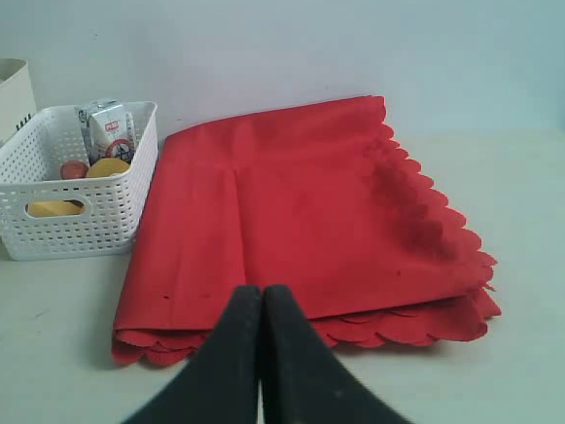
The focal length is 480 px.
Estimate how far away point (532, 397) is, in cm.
31.5
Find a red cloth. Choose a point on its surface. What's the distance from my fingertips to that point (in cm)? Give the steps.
Where the fingertips would meet: at (257, 314), depth ≈ 12.0 cm
Red cloth: at (302, 198), depth ≈ 53.5 cm
Forward = object depth - fingertip depth = 53.5 - 12.0 = 41.5 cm
Right of the fingertips ≈ 4.9 cm
Down from the fingertips ≈ -1.8 cm
Distance = sqrt(forward^2 + right^2 + down^2) = sqrt(41.5^2 + 4.9^2 + (-1.8)^2) = 41.8 cm
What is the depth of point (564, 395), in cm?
31.5
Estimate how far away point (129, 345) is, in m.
0.36
